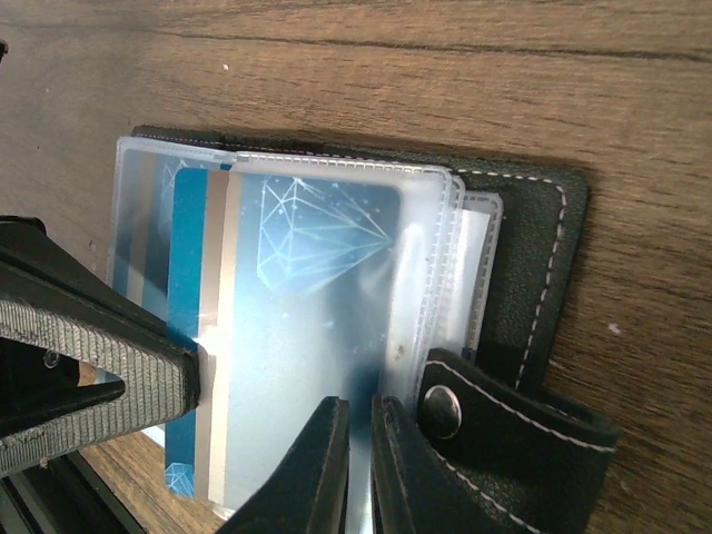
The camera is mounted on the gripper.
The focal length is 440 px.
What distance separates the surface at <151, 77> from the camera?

16.2 cm

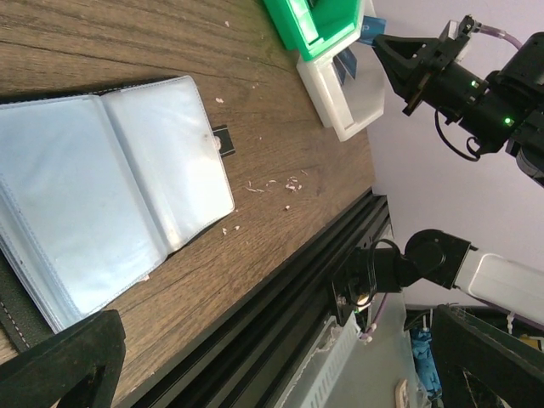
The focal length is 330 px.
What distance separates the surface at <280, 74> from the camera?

36.9 cm

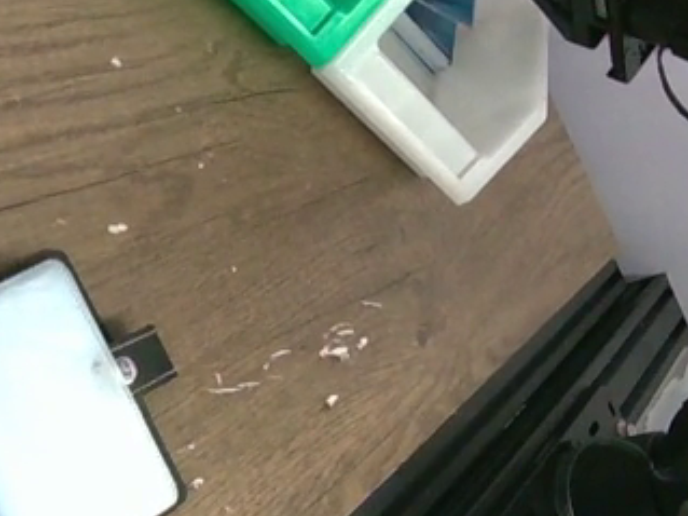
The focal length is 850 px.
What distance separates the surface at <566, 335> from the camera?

59.7 cm

